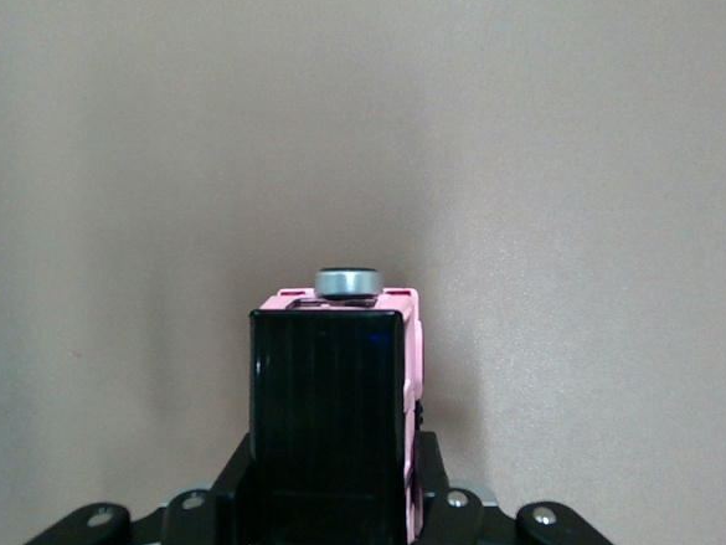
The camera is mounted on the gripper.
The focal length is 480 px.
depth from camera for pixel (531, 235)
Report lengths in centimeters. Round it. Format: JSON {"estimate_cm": 17}
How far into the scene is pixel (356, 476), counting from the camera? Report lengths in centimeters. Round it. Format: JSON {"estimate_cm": 12}
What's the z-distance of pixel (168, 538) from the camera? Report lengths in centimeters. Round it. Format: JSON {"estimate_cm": 10}
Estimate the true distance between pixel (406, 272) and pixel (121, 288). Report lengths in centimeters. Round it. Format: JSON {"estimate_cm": 11}
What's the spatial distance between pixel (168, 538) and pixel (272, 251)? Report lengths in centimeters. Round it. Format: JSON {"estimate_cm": 10}
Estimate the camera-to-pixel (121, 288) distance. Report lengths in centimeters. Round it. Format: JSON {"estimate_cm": 18}
